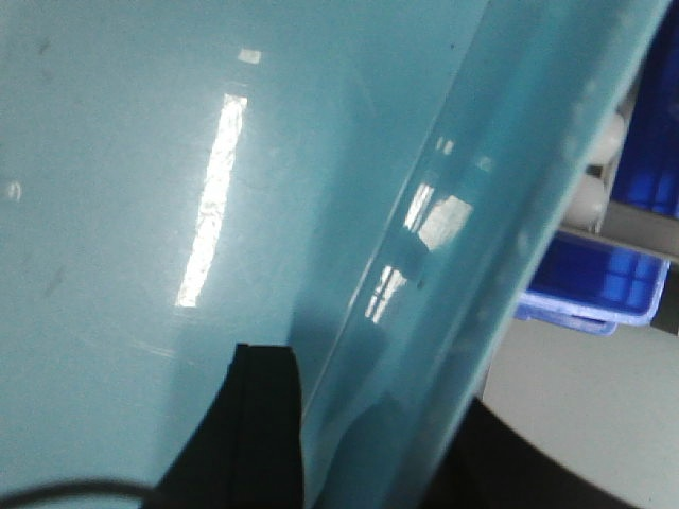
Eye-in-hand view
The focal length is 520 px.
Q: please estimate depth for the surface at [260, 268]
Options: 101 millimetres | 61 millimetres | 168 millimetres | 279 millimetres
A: 168 millimetres
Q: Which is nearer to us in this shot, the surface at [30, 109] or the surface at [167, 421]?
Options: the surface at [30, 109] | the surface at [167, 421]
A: the surface at [30, 109]
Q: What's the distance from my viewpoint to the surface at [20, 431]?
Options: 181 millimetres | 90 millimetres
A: 181 millimetres
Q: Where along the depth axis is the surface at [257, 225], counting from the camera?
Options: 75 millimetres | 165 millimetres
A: 165 millimetres
